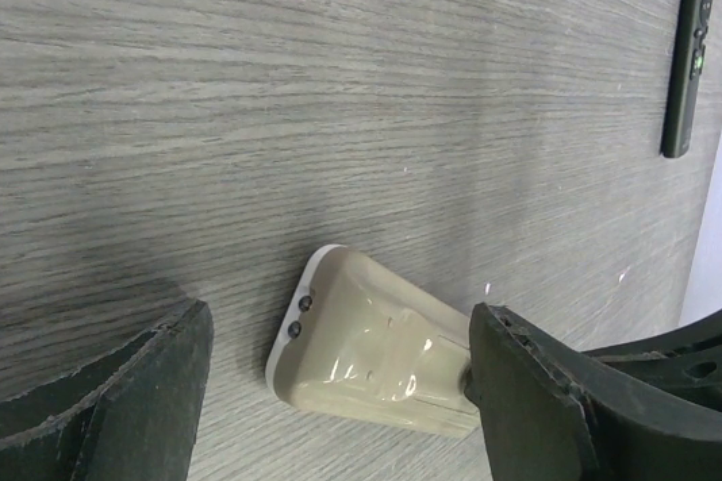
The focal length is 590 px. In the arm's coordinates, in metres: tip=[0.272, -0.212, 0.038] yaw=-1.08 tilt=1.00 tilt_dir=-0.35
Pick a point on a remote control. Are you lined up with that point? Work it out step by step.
Remote control: pixel (683, 54)
Where the gripper would land, going straight down: (267, 286)
Gap right in the image ≈ 0.392 m
Gap up in the image ≈ 0.076 m
Image right, in the arm's axes = (cos(yaw), sin(yaw)) = (cos(-1.08), sin(-1.08)) = (0.471, -0.882)
Image up, in the arm's axes = (-sin(yaw), cos(yaw)) = (0.882, 0.471)
Move = gap right * image right + gap up * image up = 0.392 * (0.471, -0.882) + 0.076 * (0.882, 0.471) = (0.252, -0.310) m
Goal = tip + move = (0.272, -0.212) + (0.252, -0.310) = (0.524, -0.522) m
Distance to move = sqrt(0.252^2 + (-0.310)^2) = 0.400 m
Lined up (within 0.02 m)? 0.400 >= 0.02, so no
